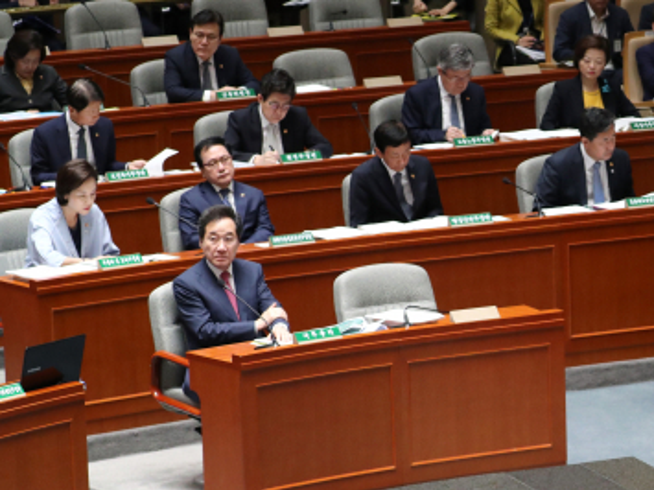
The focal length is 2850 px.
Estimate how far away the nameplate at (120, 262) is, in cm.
1119.5
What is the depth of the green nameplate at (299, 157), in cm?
1418.7
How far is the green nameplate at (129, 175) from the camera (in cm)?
1345.3
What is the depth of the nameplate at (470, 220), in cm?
1239.1
